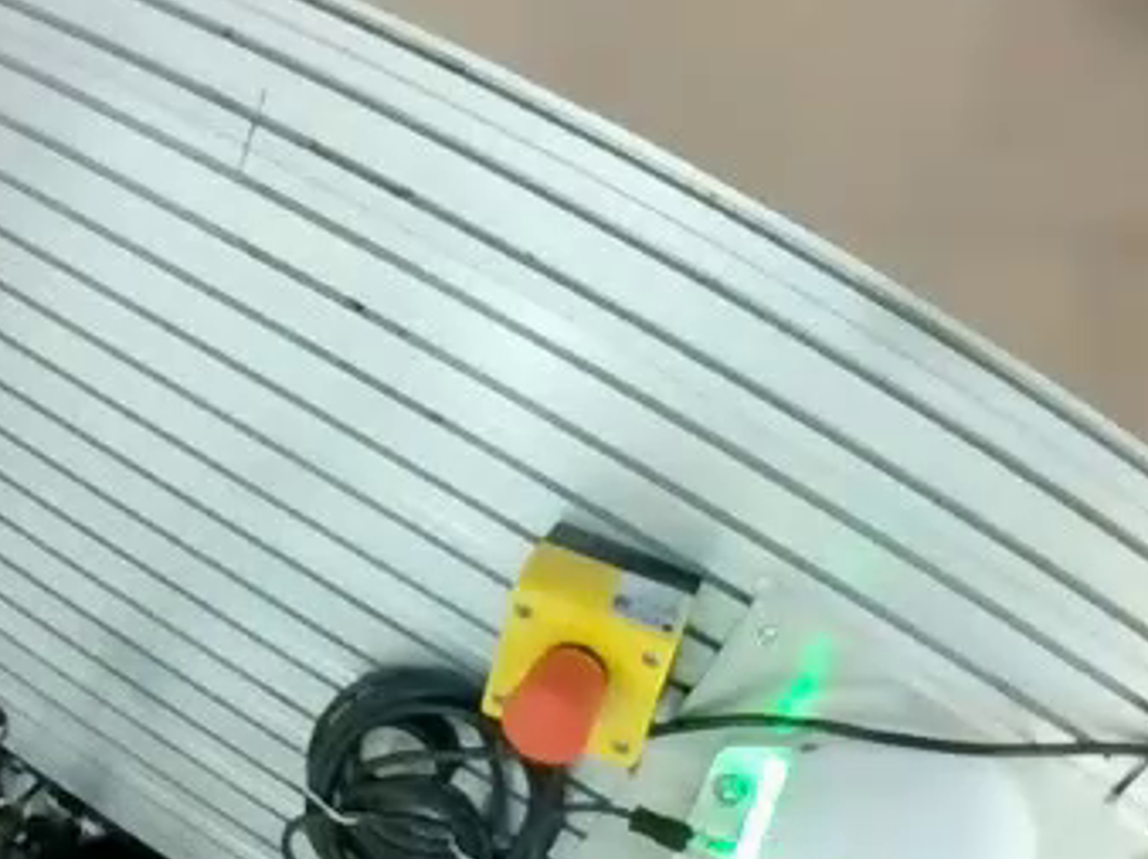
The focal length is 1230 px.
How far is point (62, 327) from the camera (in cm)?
58.9
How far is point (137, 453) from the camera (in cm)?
61.3
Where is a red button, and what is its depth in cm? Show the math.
Position in the image: (551, 707)
Endpoints: (533, 758), (576, 647)
Size in the image = sqrt((576 - 533)**2 + (758 - 647)**2) = 119 px
True size ~ 4.9 cm
Distance = focal length * true size / size in the image = 1230 * 4.9 / 119 = 50.6 cm
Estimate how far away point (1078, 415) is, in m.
0.446
